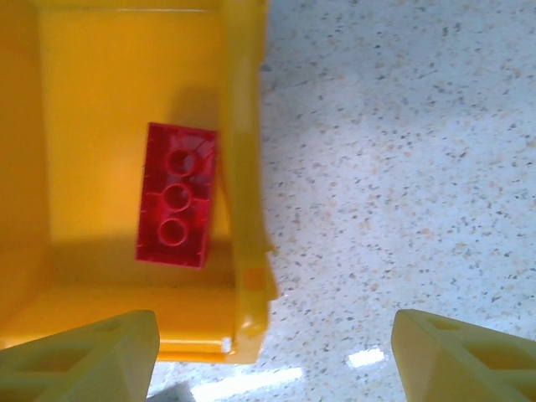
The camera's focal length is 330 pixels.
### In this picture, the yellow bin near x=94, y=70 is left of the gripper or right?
It's left for the yellow bin near x=94, y=70.

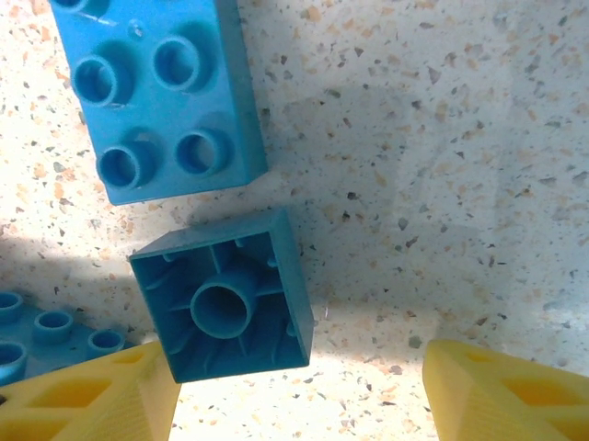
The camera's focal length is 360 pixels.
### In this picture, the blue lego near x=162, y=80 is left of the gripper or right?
It's left for the blue lego near x=162, y=80.

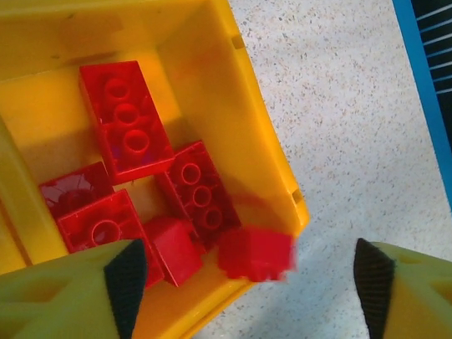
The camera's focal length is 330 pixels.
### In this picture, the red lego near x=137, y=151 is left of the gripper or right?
It's left for the red lego near x=137, y=151.

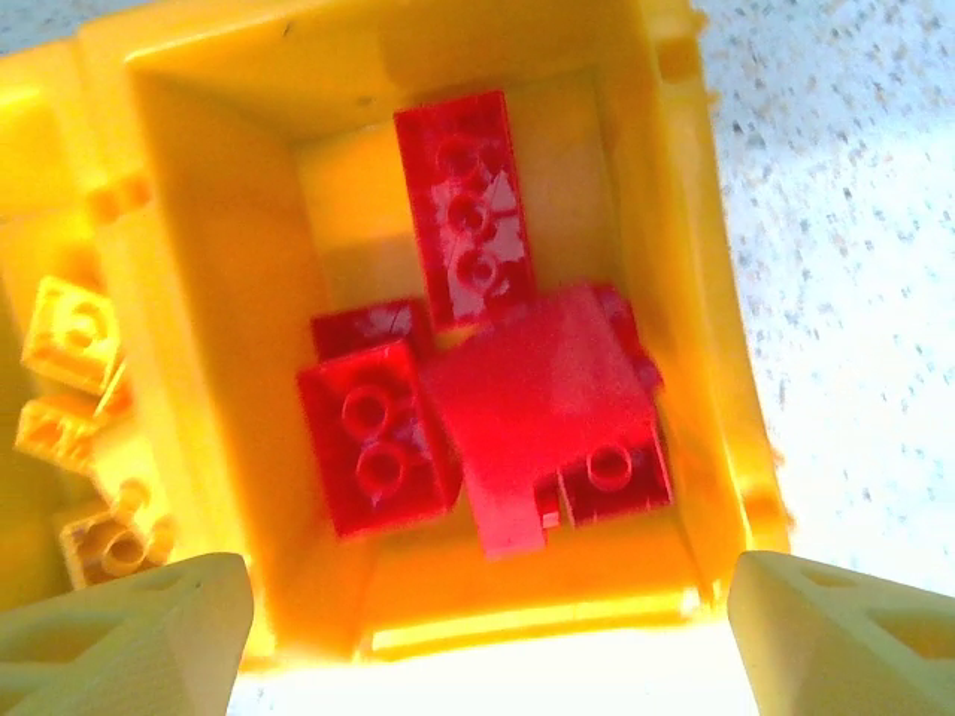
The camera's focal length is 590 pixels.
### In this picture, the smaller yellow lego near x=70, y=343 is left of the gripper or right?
It's left for the smaller yellow lego near x=70, y=343.

